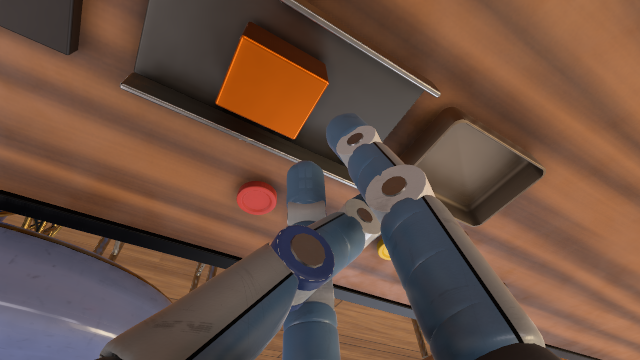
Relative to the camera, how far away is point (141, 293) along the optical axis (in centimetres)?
36.8

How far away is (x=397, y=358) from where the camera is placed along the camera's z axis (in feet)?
9.468

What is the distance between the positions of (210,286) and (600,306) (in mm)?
705

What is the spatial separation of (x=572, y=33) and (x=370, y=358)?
10.362 feet

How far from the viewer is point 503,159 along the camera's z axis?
0.308 metres

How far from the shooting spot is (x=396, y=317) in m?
2.372

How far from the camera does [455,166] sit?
0.311 metres

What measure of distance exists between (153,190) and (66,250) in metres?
0.127

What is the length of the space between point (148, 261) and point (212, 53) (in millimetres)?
1893

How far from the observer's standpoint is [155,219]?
1.117ft

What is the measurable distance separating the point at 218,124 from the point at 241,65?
5.9cm

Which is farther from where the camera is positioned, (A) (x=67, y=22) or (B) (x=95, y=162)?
(B) (x=95, y=162)

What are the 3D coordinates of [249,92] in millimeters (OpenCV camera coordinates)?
(-46, -57, 201)

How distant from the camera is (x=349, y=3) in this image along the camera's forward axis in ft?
0.709

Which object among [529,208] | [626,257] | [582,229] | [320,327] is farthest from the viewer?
[626,257]

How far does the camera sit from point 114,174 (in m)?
0.299

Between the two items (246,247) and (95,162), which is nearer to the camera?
(95,162)

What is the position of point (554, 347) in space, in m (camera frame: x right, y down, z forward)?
(0.471, 0.336, 0.625)

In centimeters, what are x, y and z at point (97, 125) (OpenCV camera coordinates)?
(-19.0, -4.6, 26.5)

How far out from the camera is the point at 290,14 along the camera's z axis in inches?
8.15

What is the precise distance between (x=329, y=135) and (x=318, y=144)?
0.471ft

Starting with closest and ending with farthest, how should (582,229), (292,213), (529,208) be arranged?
(292,213), (529,208), (582,229)

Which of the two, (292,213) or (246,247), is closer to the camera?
(292,213)
